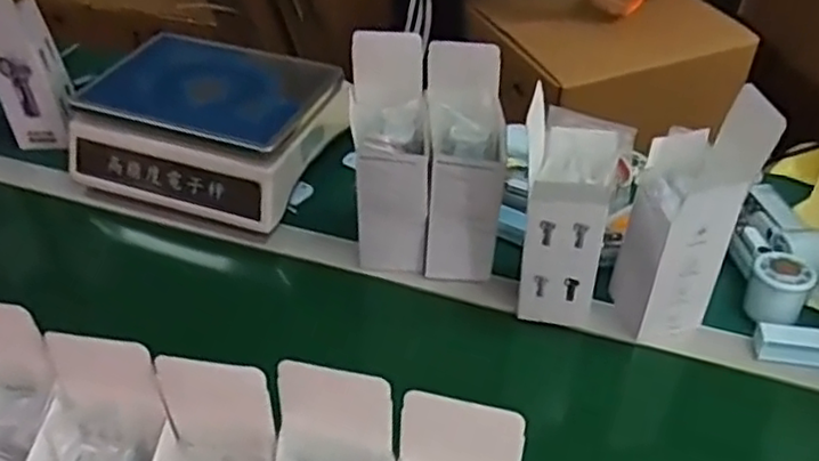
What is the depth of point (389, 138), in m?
0.729
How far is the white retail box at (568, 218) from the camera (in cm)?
71.3
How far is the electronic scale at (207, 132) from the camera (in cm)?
92.5
